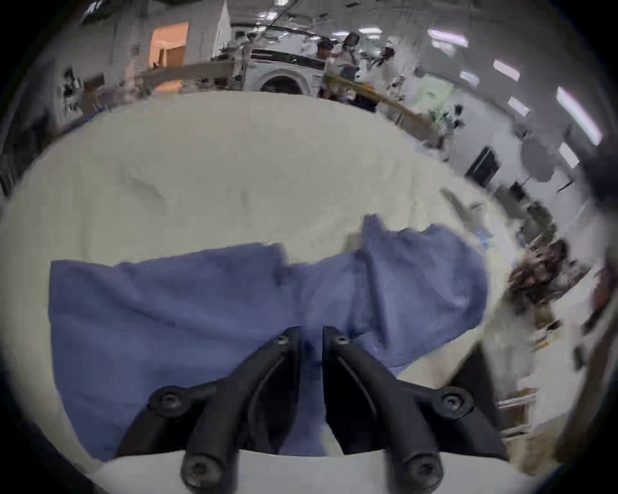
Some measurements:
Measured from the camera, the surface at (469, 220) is 381 millimeters away.
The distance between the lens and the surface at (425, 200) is 339 millimeters.
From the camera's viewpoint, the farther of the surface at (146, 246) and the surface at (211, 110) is the surface at (211, 110).
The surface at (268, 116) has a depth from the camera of 380 millimeters.
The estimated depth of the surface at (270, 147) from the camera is 272 millimeters.
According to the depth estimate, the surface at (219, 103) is 410 millimeters from the camera.
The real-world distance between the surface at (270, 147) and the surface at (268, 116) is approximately 201 millimeters.
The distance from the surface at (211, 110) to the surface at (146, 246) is 440 millimeters.
